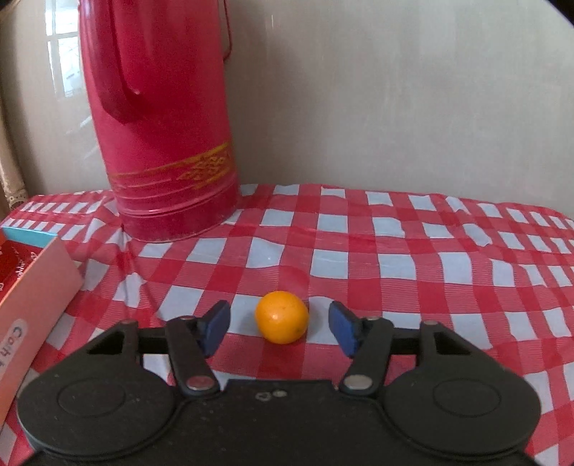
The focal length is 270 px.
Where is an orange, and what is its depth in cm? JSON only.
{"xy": [282, 316], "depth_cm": 14.4}
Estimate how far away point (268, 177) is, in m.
0.35
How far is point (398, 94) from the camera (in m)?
0.26
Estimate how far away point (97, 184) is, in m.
0.41
